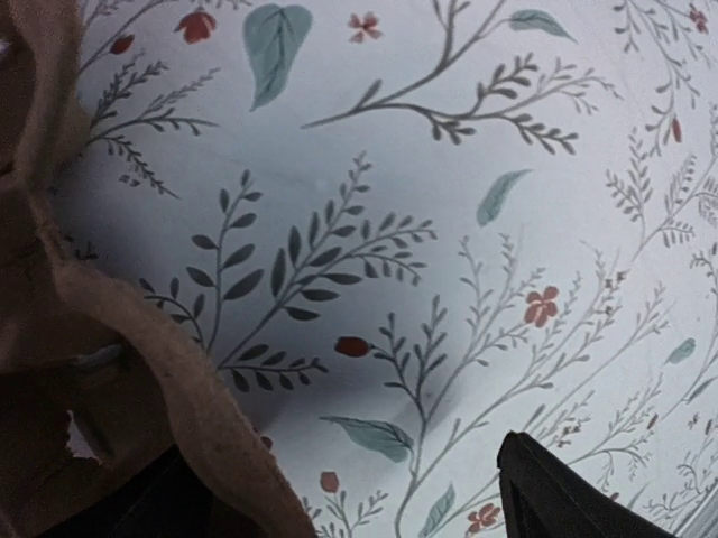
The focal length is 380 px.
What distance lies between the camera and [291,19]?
94 millimetres

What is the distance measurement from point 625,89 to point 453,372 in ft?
0.40

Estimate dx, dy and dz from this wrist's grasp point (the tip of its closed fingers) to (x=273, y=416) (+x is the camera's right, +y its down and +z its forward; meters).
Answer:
(-0.025, -0.006, 0.013)

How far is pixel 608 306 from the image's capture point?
0.12 meters

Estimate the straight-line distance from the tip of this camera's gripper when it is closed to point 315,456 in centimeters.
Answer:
2.3

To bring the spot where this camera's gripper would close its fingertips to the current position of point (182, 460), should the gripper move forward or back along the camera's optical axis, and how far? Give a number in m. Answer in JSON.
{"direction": "back", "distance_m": 0.018}

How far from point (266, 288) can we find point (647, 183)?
0.465 feet

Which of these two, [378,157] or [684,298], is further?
[684,298]

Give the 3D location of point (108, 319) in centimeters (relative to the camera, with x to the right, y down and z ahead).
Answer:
(-6.9, 1.6, 9.0)

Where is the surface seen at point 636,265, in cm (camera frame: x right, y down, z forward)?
(10.6, 0.1, 11.8)

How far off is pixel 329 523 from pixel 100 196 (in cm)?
13.1

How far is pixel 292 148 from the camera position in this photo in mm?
99

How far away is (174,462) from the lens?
0.07 meters

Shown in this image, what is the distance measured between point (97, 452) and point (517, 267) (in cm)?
15.4

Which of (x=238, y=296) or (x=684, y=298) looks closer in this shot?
(x=238, y=296)

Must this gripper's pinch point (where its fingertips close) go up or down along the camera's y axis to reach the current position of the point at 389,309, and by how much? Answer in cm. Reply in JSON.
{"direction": "up", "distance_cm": 3.9}

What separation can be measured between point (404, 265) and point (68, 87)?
11.8 cm

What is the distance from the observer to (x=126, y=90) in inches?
3.55

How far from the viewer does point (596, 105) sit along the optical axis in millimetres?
108

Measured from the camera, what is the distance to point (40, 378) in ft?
0.31

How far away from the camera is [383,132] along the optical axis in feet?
0.33

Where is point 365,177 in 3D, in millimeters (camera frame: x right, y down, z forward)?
(3, -23, 102)

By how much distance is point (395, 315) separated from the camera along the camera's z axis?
0.11 m

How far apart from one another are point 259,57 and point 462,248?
0.262ft

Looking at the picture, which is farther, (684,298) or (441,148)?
(684,298)
